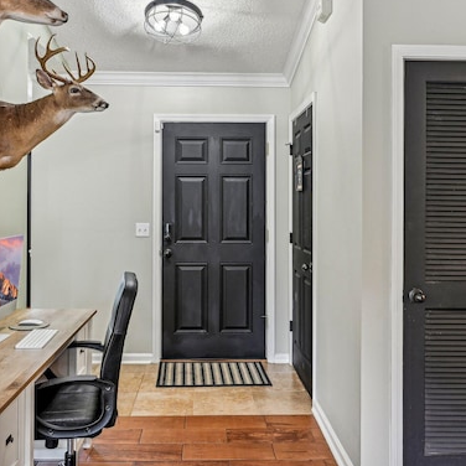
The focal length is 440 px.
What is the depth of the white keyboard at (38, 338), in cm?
200.6
